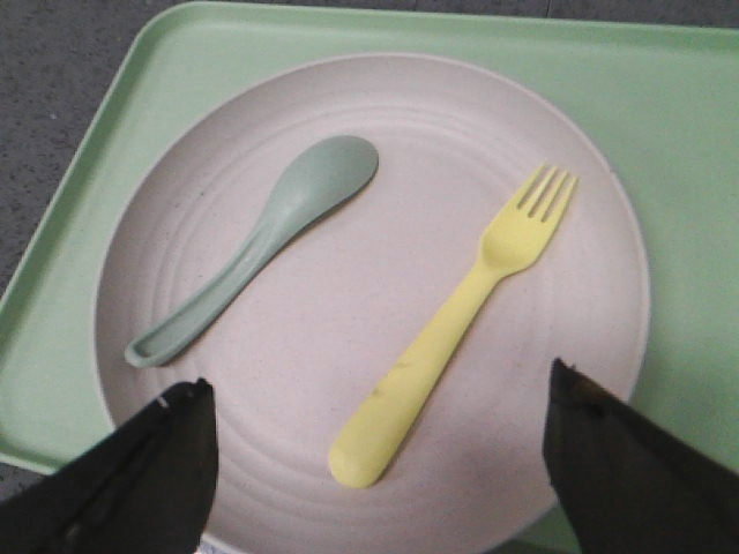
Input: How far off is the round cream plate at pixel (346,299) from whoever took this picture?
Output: 25.6 cm.
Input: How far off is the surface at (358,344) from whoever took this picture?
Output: 24.7 cm.
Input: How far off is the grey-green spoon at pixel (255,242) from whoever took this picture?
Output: 26.8 cm.
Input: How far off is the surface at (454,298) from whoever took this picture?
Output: 24.1 cm.
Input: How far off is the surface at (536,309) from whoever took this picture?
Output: 24.3 cm.
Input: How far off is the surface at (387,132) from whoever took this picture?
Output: 28.7 cm.
